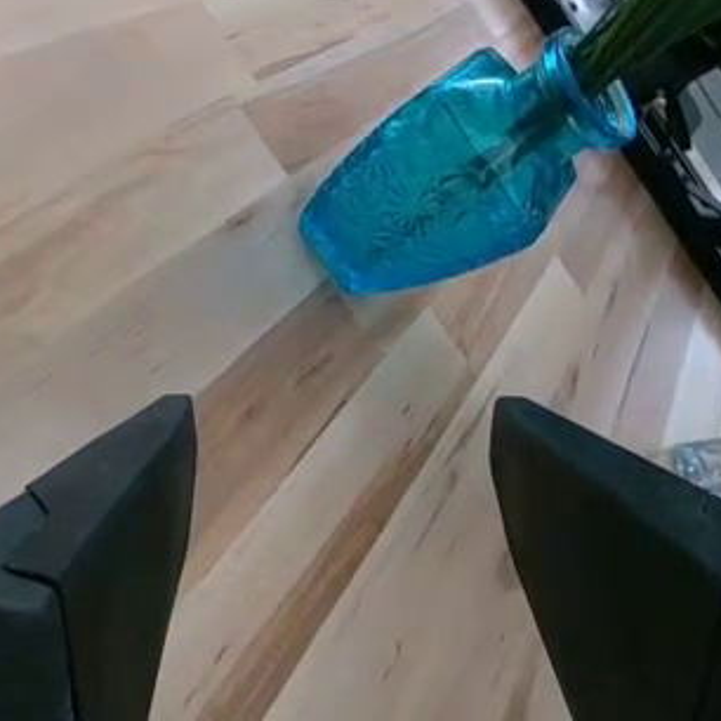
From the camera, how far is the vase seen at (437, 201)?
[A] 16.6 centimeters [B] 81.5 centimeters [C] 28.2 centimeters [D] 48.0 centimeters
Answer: [C] 28.2 centimeters
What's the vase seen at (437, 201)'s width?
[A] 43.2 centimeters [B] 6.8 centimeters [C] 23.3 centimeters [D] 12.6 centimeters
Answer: [B] 6.8 centimeters
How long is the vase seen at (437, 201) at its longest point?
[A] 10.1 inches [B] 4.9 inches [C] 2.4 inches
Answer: [B] 4.9 inches
